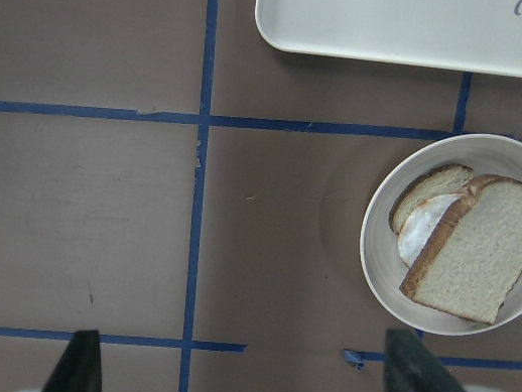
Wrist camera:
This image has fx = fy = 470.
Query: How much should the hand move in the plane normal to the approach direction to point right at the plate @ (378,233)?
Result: 15.6cm to the right, 3.3cm down.
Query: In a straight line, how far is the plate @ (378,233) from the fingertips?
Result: Roughly 33.4cm.
